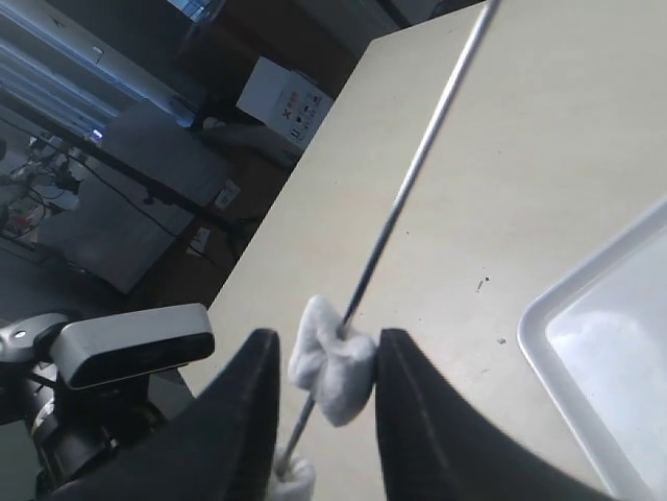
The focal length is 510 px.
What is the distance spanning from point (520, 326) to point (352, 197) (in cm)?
37.7

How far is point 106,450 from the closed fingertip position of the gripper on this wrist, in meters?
0.160

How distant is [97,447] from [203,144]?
1972 millimetres

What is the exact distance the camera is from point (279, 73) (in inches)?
67.49

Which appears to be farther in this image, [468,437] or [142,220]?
[142,220]

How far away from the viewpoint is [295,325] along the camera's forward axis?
0.673m

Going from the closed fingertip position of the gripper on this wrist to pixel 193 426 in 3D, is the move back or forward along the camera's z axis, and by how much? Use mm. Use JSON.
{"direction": "back", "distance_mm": 44}

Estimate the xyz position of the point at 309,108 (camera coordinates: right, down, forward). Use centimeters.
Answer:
(-8.0, -41.9, 178.7)

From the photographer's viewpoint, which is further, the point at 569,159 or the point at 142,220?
the point at 142,220

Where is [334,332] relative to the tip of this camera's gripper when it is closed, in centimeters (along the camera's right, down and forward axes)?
(0.1, -0.5, 1.3)

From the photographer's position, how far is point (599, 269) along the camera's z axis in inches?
15.04

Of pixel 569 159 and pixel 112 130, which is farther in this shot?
pixel 112 130

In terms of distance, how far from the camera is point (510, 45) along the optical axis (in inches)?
25.04

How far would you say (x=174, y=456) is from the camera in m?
0.068

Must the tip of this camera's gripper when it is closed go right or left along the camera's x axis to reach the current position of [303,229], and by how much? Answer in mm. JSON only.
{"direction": "left", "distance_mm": 44}

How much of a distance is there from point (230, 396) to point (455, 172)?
531 mm

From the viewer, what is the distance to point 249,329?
0.768 meters

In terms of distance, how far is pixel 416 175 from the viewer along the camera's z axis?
2.103 ft

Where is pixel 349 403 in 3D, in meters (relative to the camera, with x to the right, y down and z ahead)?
(0.004, 0.040, 0.118)

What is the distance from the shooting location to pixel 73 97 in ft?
11.777

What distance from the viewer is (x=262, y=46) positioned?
1.897 meters

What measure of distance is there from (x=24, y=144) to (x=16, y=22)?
4.049 ft

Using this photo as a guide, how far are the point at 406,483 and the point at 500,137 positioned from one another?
0.518 m

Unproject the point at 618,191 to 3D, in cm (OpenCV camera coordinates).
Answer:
(22.7, -2.9, 41.0)

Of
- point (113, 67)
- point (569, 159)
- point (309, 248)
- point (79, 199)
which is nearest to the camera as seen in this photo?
point (569, 159)

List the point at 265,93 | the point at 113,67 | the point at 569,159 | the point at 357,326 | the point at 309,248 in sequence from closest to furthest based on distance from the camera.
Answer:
the point at 569,159
the point at 357,326
the point at 309,248
the point at 265,93
the point at 113,67

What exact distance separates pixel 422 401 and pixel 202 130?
6.930 ft
